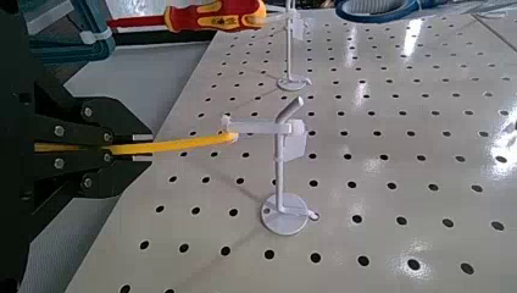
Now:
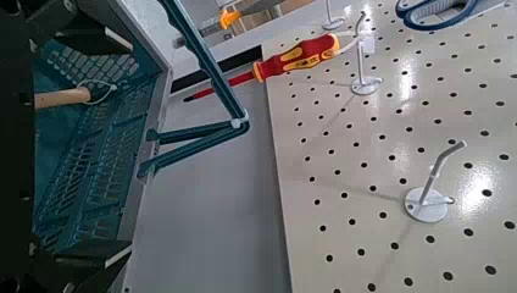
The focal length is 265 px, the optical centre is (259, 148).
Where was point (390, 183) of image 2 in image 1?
[262, 181]
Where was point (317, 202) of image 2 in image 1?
[173, 179]
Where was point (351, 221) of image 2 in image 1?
[195, 210]
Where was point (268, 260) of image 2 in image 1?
[95, 236]
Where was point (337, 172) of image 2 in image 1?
[213, 154]
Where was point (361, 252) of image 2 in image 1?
[184, 248]
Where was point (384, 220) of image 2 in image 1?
[231, 218]
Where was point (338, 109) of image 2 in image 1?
[253, 96]
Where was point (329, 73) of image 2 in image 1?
[266, 65]
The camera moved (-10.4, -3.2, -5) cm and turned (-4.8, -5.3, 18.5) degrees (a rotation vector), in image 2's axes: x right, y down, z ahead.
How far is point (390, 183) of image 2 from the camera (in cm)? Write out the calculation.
Match in image 1: (262, 181)
Lens distortion: small
Corrected for the turn = (262, 181) rotated by (4.8, 5.3, -18.5) degrees = (293, 153)
Parallax in x = 293 − 390 = -97 px
Pixels from centre = 293 − 259 = 34 px
Depth = (focal length × move right − pixels from centre × move ahead) / parallax = (265 × (-10.4) − 34 × (-5)) / (-97) = (-2756 − (-170)) / (-97) = -2586 / (-97) = 26.7 cm
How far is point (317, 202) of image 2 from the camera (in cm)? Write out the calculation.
Match in image 1: (173, 179)
Lens distortion: small
Corrected for the turn = (173, 179) rotated by (4.8, 5.3, -18.5) degrees = (210, 178)
Parallax in x = 210 − 317 = -107 px
Pixels from centre = 210 − 259 = -49 px
Depth = (focal length × move right − pixels from centre × move ahead) / parallax = (265 × (-10.4) − (-49) × (-5)) / (-107) = (-2756 − 245) / (-107) = -3001 / (-107) = 28.0 cm
